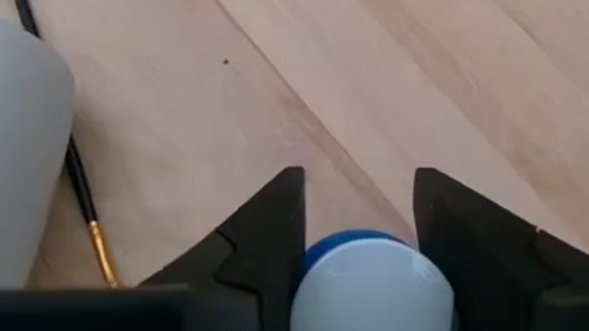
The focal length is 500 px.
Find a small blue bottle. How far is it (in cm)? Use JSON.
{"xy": [352, 305], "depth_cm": 7.1}
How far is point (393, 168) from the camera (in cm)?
18.7
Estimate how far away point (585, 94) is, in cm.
20.4
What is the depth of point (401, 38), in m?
0.206
